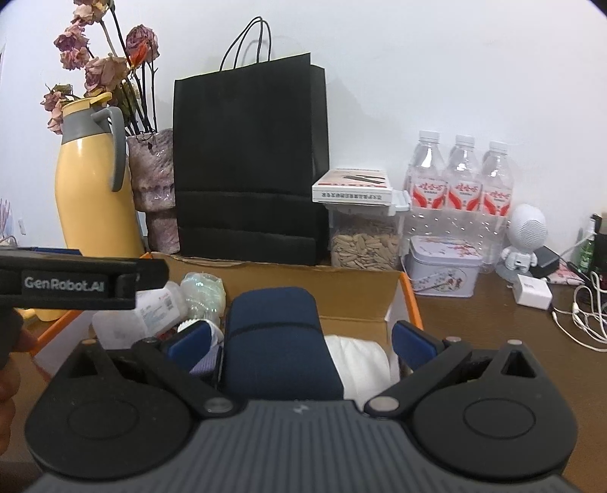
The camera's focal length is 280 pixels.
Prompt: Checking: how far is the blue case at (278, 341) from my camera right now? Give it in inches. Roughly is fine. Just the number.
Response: 7

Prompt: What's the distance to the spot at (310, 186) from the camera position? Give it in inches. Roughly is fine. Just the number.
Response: 15

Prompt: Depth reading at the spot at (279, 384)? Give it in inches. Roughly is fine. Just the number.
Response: 5

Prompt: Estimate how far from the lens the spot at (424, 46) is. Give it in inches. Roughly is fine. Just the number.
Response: 14

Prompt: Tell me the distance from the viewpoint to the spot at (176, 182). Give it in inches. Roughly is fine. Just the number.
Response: 17

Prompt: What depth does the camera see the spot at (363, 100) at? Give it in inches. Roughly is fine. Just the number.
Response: 16

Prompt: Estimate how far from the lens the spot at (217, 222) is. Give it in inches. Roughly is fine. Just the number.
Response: 18

